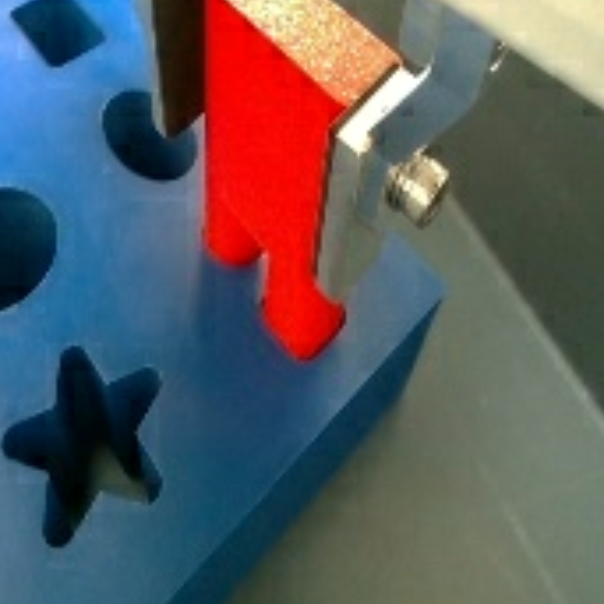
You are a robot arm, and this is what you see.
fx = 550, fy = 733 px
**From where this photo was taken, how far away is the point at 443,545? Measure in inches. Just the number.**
8.0

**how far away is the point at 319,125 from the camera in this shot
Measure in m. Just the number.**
0.120

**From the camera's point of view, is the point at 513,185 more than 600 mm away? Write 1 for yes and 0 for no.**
0

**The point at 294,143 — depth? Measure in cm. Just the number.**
12.9

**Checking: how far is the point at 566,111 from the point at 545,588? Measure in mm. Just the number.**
138

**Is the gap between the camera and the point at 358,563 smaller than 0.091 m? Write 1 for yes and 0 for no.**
0

